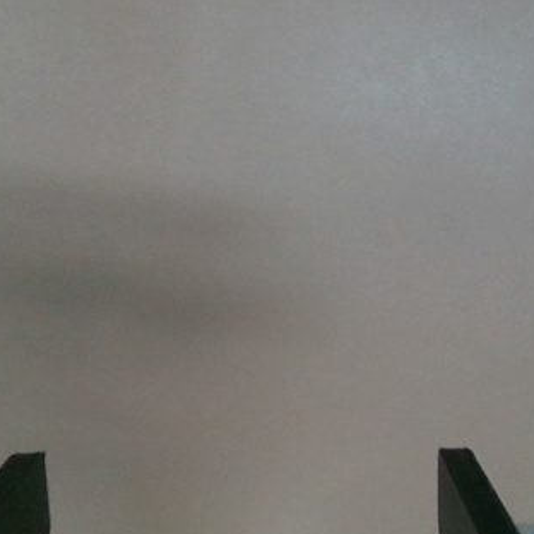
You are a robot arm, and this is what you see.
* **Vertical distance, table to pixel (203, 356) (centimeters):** 0
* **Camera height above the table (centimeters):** 57
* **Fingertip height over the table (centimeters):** 42
